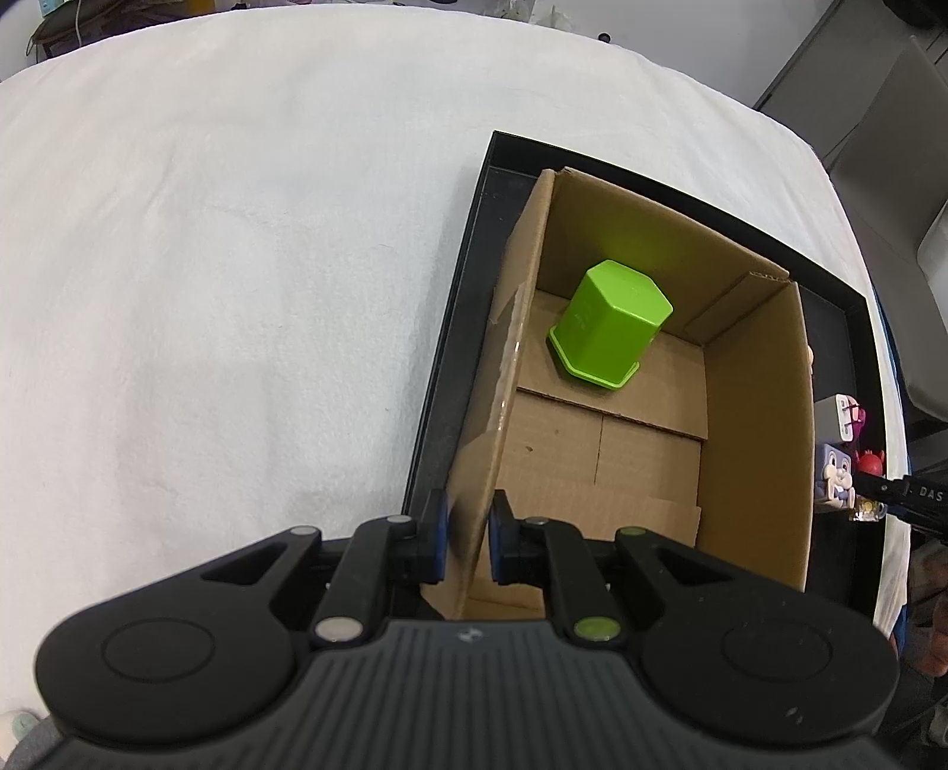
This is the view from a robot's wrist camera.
**If the photo were rotated a quarter turn clockwise, would the white cloth at (235, 201) end up nearer the top or bottom? Return JSON.**
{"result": "top"}

**For someone facing the lens head-on, which arm, right or left, would have to reach across their body to touch the cardboard box at (699, 453)? Return JSON.**
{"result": "right"}

**Would a gripper starting at the right edge of the image have more or less risk of hitting the black tray at (844, 362) than one at the left edge? Return JSON.**
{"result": "more"}

